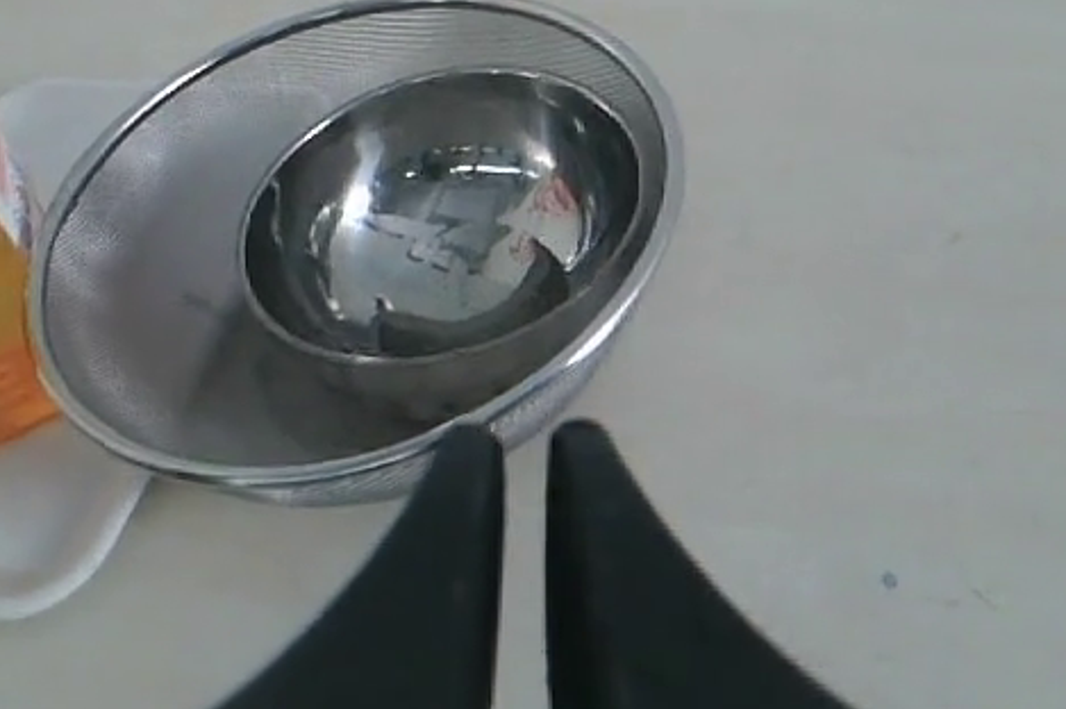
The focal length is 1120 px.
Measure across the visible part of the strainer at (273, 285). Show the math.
True size ≈ 21.6 cm
Edge pixels: (46, 383), (671, 115)
Size in pixels = √((671 - 46)² + (383 - 115)²) = 680 px
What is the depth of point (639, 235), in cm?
35.4
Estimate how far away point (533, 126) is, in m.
0.428
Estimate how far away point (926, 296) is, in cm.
40.9
